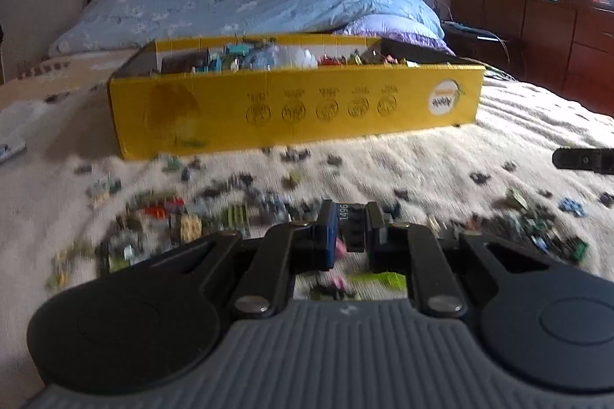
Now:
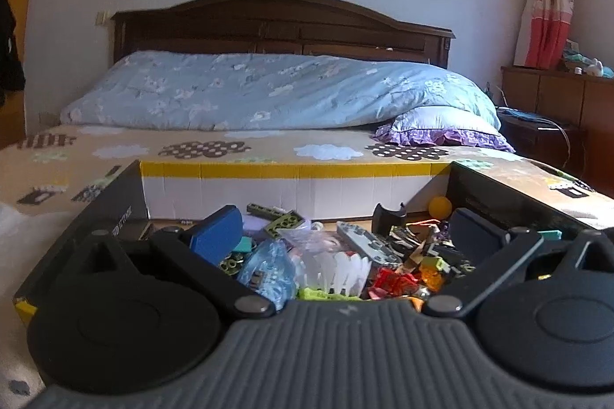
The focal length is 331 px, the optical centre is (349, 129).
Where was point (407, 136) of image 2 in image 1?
hidden
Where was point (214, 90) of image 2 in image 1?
[187, 11]
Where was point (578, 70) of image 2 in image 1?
out of view
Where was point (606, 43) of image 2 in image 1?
out of view
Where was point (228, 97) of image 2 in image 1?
[200, 15]
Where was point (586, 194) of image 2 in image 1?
[506, 79]
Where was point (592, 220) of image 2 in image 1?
[503, 88]
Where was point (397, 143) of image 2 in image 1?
hidden
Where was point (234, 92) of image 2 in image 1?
[205, 11]
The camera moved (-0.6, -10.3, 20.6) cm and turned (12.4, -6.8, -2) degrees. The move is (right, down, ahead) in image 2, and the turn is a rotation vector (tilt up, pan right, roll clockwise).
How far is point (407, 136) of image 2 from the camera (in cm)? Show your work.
In image 1: hidden, so can't triangulate
Estimated depth ≈ 112.4 cm
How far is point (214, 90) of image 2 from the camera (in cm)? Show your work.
In image 1: (187, 11)
Lens distortion: too large to triangulate
Estimated depth ≈ 132.5 cm
